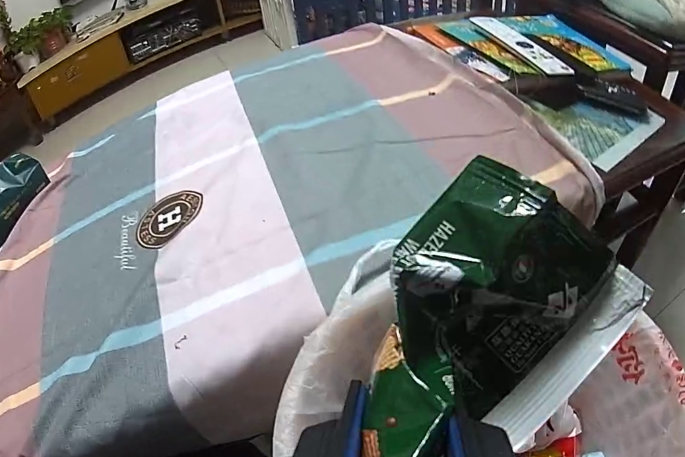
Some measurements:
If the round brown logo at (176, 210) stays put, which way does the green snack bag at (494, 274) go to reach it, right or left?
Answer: left
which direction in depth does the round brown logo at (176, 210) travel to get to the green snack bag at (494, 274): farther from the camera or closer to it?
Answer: closer
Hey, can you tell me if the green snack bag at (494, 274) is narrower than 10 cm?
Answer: yes
